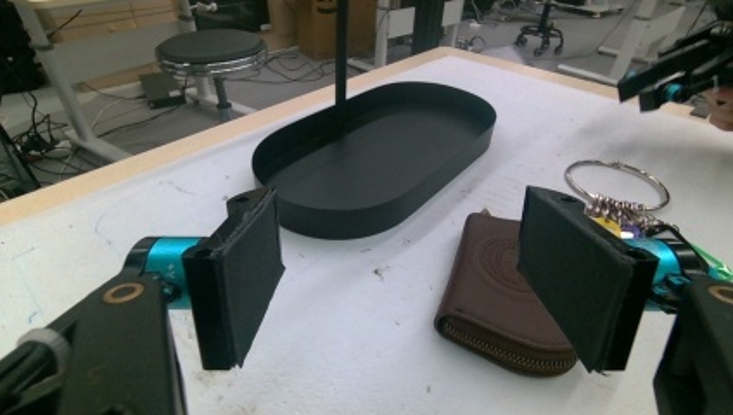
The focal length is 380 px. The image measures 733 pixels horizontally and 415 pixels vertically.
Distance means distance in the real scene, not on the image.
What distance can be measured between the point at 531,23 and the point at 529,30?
43.4 cm

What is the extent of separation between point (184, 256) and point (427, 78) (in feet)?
1.860

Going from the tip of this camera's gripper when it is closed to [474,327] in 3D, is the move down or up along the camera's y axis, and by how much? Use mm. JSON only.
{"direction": "down", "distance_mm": 60}

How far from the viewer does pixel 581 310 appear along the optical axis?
0.081 meters

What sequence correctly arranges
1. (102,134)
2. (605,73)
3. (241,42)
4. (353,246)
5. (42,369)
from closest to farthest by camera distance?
(42,369) → (353,246) → (241,42) → (102,134) → (605,73)

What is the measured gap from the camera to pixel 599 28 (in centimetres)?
316.2

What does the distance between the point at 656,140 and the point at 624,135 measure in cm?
3.4

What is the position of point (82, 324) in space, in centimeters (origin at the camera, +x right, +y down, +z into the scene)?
(-4.4, 1.8, 5.8)

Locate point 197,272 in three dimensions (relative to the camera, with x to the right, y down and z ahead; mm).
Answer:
(-32, 12, 72)

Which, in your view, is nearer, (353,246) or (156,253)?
(156,253)

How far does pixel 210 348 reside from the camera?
7.6 cm

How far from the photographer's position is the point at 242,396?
19.8 cm

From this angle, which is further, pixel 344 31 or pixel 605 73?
pixel 605 73

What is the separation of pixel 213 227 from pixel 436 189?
0.635 ft

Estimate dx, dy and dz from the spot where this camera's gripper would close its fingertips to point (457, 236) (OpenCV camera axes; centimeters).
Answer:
(6.3, 1.5, 18.8)

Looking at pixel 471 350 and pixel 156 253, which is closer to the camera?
pixel 156 253

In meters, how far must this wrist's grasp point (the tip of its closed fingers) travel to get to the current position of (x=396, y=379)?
0.129

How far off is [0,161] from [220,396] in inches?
60.49

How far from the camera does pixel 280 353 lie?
0.715ft

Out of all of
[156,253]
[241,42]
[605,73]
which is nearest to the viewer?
[156,253]

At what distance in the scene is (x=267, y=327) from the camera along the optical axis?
231 millimetres

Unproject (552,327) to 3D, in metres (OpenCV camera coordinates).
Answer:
(0.102, 0.066, 0.206)

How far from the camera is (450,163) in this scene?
1.127 ft

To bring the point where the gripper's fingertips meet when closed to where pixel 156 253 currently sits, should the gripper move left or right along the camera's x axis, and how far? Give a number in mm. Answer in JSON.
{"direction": "left", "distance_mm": 55}

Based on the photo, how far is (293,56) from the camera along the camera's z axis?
8.607 ft

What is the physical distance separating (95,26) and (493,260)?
6.970 feet

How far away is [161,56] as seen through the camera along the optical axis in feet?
3.407
